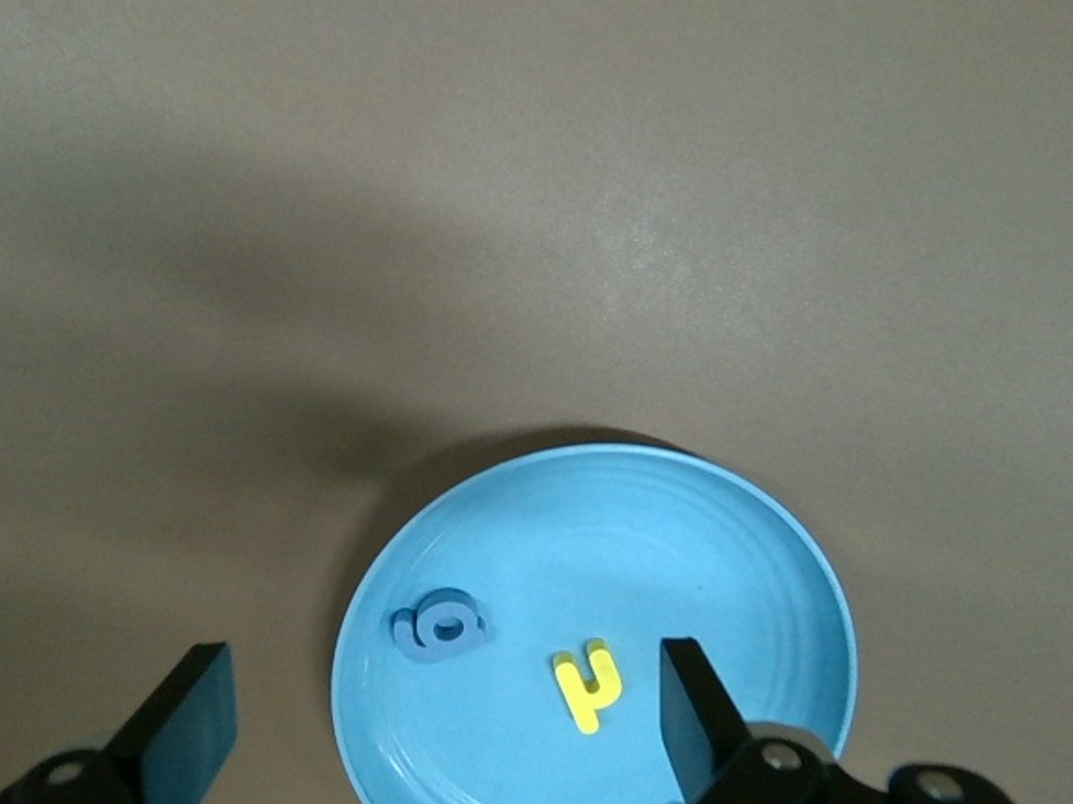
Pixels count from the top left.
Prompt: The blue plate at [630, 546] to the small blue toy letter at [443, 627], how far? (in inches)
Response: 3.1 in

